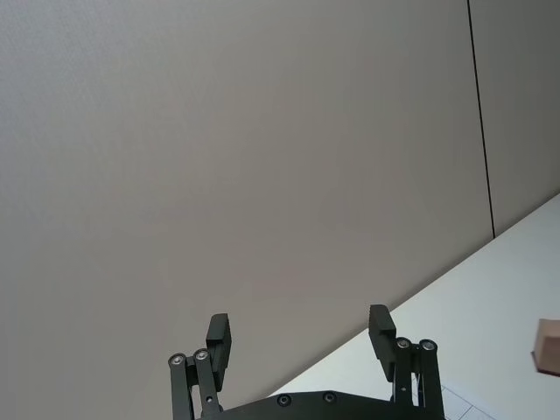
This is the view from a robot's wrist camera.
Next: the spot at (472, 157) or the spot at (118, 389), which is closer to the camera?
That would be the spot at (118, 389).
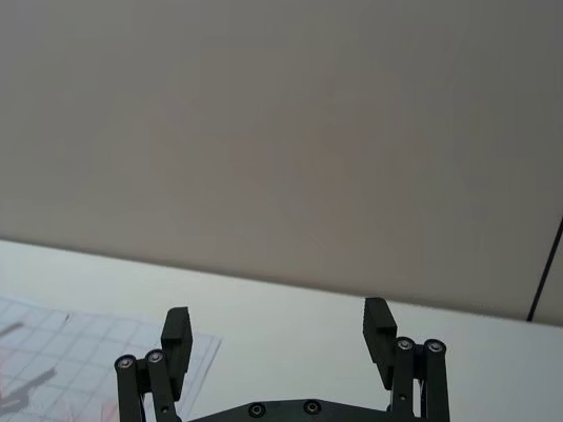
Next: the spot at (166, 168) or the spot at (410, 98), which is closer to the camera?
That would be the spot at (410, 98).
